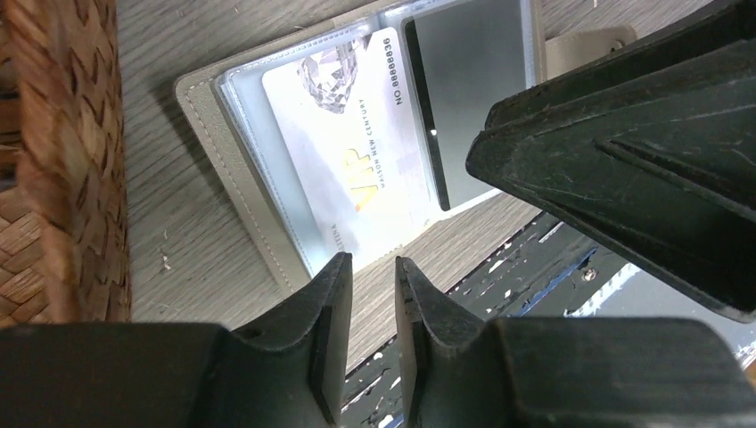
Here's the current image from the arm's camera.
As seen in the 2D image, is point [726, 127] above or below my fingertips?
Above.
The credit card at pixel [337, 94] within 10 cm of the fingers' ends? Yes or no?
Yes.
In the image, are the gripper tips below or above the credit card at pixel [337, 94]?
Below.
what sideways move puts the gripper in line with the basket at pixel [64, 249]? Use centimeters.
left: 4.7
